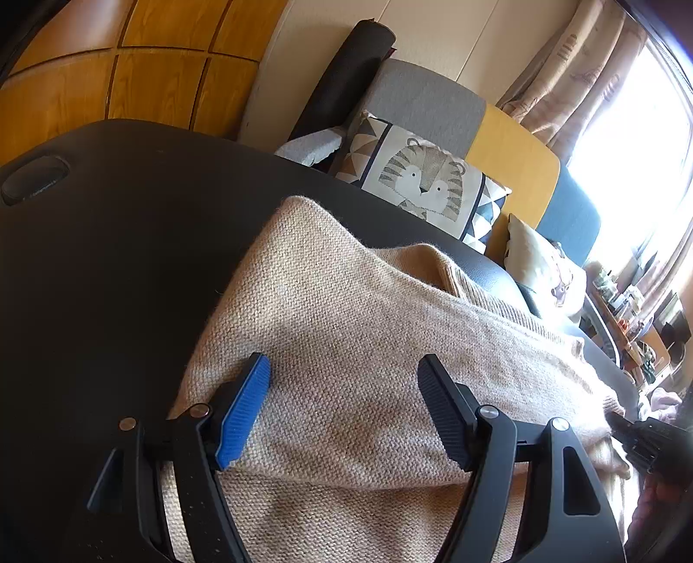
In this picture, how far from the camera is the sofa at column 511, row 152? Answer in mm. 674 mm.
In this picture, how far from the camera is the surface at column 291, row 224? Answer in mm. 152 mm.
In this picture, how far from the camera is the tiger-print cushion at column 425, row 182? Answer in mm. 663 mm.
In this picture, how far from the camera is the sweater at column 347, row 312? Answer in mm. 144 mm.
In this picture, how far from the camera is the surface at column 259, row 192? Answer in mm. 243 mm.
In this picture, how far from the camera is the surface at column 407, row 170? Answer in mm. 657 mm.
